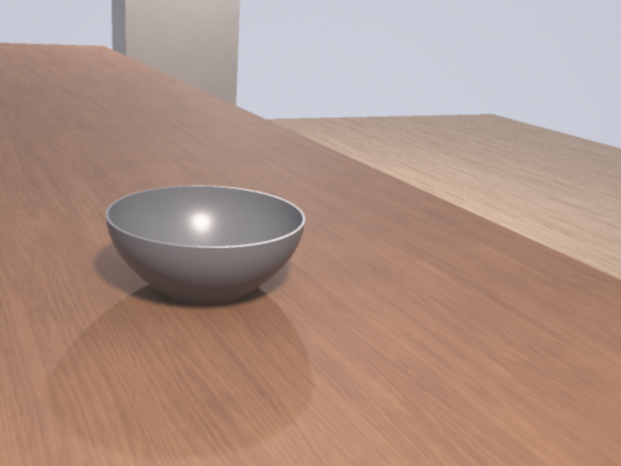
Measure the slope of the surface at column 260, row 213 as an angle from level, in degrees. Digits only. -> 70
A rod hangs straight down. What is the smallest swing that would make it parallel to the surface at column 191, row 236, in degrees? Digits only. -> 41
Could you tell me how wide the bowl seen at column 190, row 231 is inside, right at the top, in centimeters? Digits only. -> 12.2
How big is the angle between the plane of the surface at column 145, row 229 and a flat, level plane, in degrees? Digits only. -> 58
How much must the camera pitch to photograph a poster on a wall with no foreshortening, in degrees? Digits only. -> 19
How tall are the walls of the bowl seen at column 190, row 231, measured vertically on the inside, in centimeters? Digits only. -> 4.6
